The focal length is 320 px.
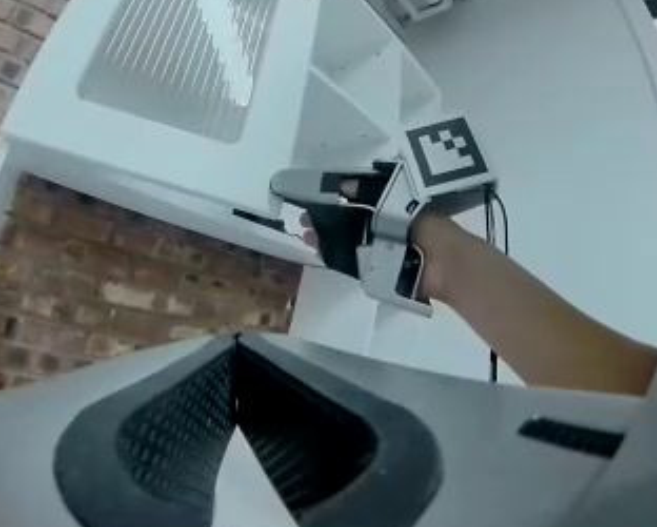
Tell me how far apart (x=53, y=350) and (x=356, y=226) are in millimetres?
621

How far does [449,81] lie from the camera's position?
1.366 meters

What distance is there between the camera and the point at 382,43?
2.595 ft

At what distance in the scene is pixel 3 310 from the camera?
1.318 feet

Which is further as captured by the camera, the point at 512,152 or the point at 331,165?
the point at 512,152

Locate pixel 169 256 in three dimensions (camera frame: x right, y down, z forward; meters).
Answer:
(-0.350, -0.005, 0.656)

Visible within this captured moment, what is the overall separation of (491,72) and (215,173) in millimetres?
1481

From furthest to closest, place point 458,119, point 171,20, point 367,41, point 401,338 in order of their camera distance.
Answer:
point 401,338, point 367,41, point 171,20, point 458,119

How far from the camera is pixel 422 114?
3.366 feet

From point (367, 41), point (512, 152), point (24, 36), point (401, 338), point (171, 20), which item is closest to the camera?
point (171, 20)

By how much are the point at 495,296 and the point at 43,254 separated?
679 mm

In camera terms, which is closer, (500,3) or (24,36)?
(24,36)

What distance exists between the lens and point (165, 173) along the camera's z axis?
261mm

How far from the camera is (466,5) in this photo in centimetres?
131.5

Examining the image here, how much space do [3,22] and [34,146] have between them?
0.463 m

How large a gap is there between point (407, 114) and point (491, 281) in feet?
3.150

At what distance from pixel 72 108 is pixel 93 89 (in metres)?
0.035

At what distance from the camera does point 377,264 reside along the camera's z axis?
0.269m

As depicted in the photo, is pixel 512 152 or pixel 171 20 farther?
pixel 512 152

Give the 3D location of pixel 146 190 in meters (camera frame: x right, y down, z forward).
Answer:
(-0.212, -0.080, 0.324)

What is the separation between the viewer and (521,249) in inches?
45.26

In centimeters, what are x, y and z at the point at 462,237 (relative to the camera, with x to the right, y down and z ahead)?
(11.0, -1.8, 26.7)

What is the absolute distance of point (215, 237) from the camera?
0.741m
